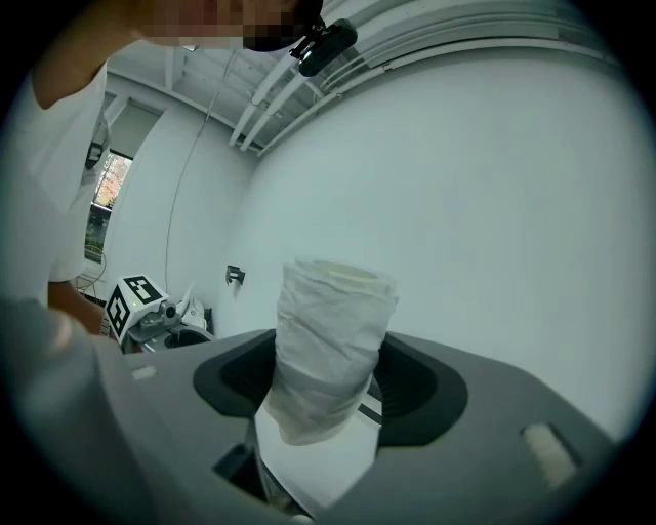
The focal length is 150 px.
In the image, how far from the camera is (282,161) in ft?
4.19

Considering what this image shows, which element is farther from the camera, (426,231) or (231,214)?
(231,214)

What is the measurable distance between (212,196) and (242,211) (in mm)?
550

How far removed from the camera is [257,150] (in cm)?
182.9

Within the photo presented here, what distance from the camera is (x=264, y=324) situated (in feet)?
2.42

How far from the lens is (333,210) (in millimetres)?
617

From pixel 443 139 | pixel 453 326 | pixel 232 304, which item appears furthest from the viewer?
pixel 232 304

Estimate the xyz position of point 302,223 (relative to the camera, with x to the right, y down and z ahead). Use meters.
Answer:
(-0.130, -0.188, 0.741)

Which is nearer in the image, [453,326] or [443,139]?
[453,326]

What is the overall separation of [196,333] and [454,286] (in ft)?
1.68

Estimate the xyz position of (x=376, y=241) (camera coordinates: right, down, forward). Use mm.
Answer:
(143, -60, 457)

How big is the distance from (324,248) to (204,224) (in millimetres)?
2002

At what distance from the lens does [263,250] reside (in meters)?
0.96

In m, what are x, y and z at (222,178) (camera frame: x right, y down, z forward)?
(-1.471, -1.139, 1.747)

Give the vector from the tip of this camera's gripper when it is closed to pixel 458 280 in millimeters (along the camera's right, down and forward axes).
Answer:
(297, -10, 182)

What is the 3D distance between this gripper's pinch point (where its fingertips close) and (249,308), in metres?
0.98

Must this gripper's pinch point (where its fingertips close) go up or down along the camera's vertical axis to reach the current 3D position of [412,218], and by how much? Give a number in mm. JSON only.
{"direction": "up", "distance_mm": 172}

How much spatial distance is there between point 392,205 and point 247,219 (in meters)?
1.45

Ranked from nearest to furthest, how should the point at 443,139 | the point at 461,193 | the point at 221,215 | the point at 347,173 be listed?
the point at 461,193 < the point at 443,139 < the point at 347,173 < the point at 221,215

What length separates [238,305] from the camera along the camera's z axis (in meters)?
1.06

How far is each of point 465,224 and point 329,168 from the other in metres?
0.66

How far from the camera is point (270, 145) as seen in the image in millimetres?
1599

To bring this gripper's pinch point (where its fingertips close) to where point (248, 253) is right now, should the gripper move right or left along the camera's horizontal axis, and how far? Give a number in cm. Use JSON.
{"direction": "left", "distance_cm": 63.9}

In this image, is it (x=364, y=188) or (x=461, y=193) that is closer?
(x=461, y=193)

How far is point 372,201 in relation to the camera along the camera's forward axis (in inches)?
19.74

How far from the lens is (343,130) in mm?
748

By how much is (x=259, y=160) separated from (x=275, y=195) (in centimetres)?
155.0
